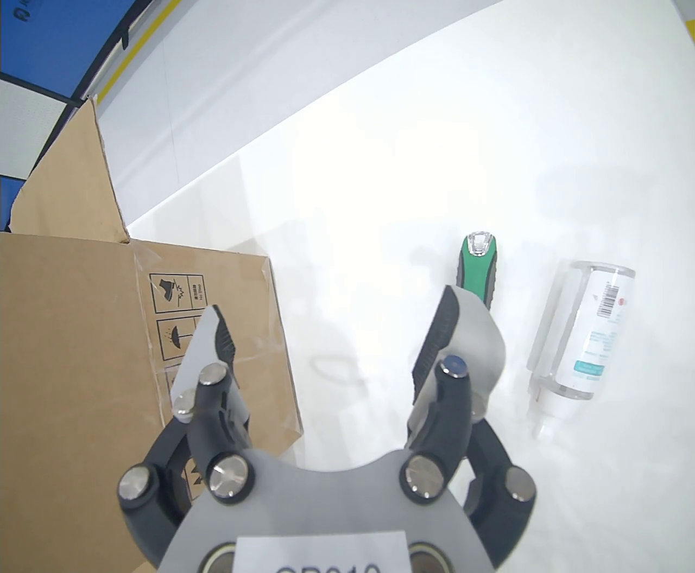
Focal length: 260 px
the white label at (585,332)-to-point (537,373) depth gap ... 1.3 inches
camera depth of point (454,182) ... 9.2 inches
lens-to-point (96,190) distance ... 7.6 inches
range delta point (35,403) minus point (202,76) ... -47.8 inches
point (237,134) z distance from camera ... 49.5 inches
